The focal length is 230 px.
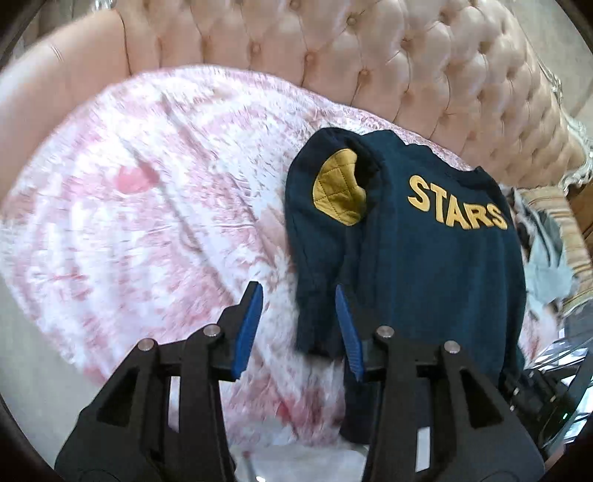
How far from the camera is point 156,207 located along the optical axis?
0.548ft

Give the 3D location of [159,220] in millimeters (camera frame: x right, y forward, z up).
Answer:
(-115, 163, 12)

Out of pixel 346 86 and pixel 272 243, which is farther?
pixel 346 86

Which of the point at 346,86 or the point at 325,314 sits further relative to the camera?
the point at 346,86

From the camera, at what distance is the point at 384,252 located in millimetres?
171

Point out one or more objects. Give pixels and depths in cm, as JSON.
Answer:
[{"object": "dark teal sweatshirt", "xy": [426, 267], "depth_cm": 18.8}]

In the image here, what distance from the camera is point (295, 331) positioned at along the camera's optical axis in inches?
6.21

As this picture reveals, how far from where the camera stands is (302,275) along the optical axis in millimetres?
172

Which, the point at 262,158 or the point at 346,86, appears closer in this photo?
the point at 262,158

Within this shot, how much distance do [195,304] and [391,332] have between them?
0.428 ft

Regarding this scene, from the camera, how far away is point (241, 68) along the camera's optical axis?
397 mm

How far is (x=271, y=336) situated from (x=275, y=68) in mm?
511

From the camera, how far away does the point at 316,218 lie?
0.197 metres

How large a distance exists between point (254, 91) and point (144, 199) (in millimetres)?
258

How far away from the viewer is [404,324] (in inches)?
6.07

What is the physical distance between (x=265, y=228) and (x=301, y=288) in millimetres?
59

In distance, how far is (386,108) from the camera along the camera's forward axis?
46.9cm

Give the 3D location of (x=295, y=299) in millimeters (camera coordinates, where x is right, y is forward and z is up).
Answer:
(-2, 170, -50)
